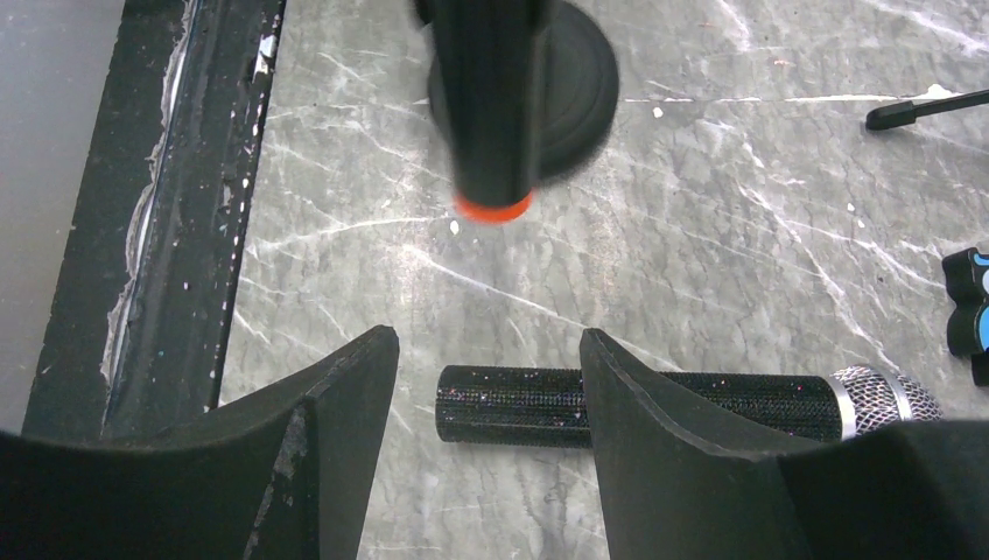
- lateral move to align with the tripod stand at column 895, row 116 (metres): right by 0.223
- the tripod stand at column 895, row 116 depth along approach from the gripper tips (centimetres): 16.8
